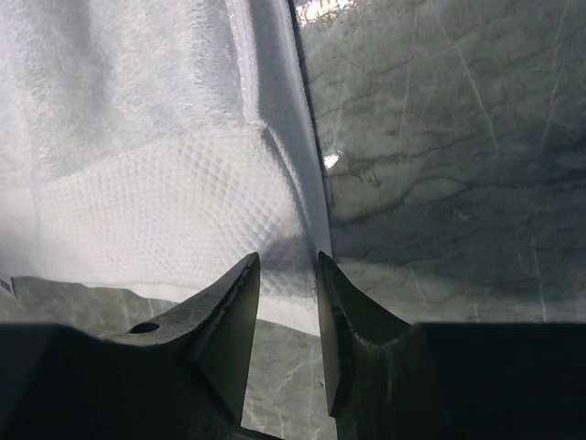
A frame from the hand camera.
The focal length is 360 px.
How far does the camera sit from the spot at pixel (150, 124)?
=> 14.9cm.
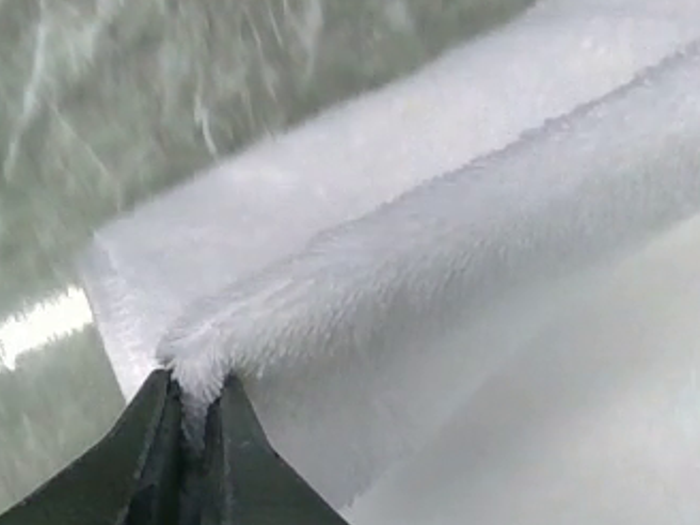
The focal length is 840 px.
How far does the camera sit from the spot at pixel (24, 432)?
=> 25.8cm.
